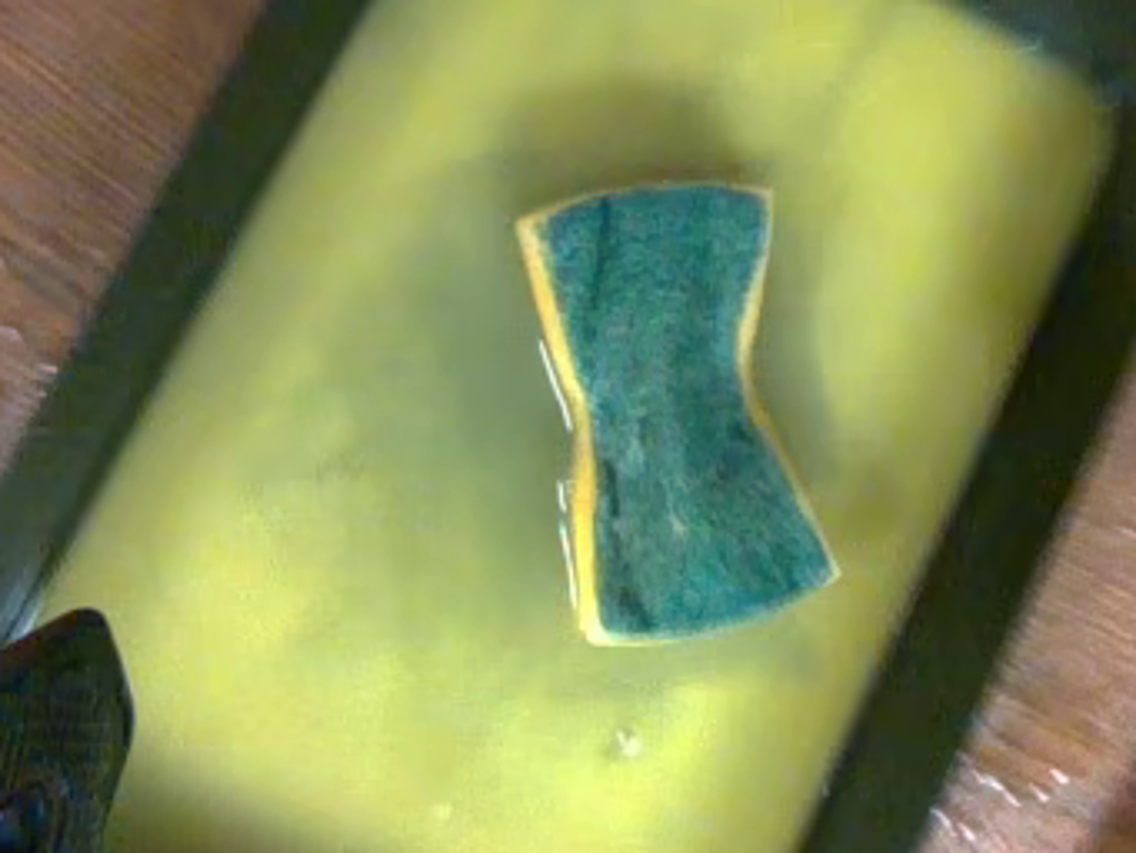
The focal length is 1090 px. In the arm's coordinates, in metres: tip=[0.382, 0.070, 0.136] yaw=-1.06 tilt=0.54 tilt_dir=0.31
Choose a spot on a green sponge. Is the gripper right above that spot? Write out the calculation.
Green sponge: pixel (697, 544)
Where the gripper would land: (585, 491)
Offset right in the image ≈ 0.022 m
Offset up in the image ≈ -0.009 m
Image right, in the arm's axes = (cos(yaw), sin(yaw)) = (cos(-1.06), sin(-1.06)) = (0.489, -0.872)
Image up, in the arm's axes = (-sin(yaw), cos(yaw)) = (0.872, 0.489)
Move = offset right * image right + offset up * image up = 0.022 * (0.489, -0.872) + (-0.009) * (0.872, 0.489) = (0.003, -0.024) m
New position = tip + move = (0.382, 0.070) + (0.003, -0.024) = (0.385, 0.046) m
Length of the move = sqrt(0.003^2 + (-0.024)^2) = 0.024 m
Lined up (within 0.02 m)? 0.024 >= 0.02, so no
